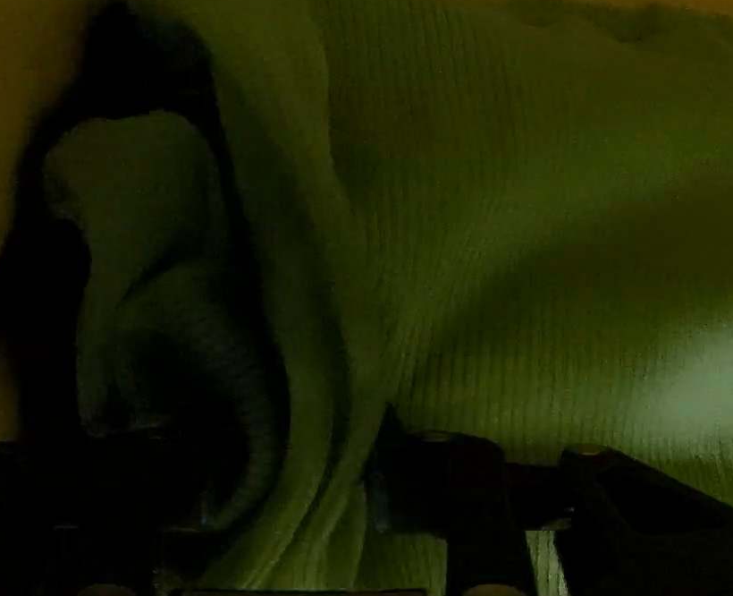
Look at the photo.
depth gap the spot at pixel (723,416) vs the spot at pixel (244,72) ... 1.0 in
point-to-point distance the spot at pixel (723,416)–the spot at pixel (500,229) ... 2.9 in
the spot at pixel (634,149) observed depth ... 5.8 in
